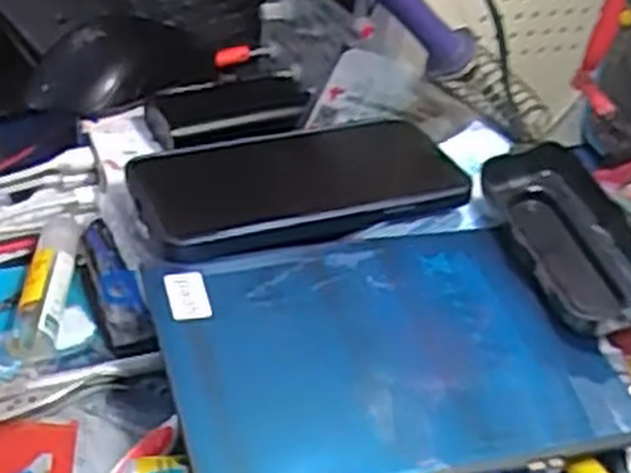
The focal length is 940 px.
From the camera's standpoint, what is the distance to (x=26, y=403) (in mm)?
394

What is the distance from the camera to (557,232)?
0.473 m

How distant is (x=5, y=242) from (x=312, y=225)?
0.168 m

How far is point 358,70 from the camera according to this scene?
52.1 cm

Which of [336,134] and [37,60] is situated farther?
[37,60]

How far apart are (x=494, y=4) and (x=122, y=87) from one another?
221 millimetres

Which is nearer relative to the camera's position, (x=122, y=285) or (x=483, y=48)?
(x=122, y=285)

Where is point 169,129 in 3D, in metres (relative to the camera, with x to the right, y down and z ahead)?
(-0.079, -0.058, 0.507)

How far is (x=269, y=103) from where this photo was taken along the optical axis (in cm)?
52.4

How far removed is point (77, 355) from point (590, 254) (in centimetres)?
24.8

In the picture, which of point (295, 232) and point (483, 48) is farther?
point (483, 48)

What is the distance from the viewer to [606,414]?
43.5 centimetres

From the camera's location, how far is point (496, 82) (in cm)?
51.6

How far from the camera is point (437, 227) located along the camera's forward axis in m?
0.469

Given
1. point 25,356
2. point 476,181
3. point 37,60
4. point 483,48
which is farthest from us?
point 37,60

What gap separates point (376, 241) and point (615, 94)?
233 mm

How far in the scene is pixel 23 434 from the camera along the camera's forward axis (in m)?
0.387

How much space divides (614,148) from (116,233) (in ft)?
1.057

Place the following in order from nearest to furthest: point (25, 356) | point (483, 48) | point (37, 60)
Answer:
point (25, 356)
point (483, 48)
point (37, 60)

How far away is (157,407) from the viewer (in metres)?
0.410

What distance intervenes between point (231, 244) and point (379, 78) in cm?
15.9

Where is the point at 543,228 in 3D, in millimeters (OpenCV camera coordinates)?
(115, -4, 477)

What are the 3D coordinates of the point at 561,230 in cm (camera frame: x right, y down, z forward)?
(12.3, -0.3, 47.3)
